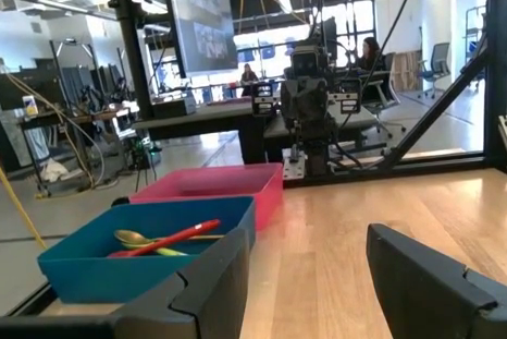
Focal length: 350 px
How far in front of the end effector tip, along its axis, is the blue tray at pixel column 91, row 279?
I'd say 260 millimeters.
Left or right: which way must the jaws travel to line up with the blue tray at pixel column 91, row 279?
I'd say left.
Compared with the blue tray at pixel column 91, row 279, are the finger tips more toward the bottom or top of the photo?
The finger tips are closer to the top edge than the blue tray at pixel column 91, row 279.
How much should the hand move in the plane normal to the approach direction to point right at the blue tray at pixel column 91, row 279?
Shift 231 millimeters left and 208 millimeters down.
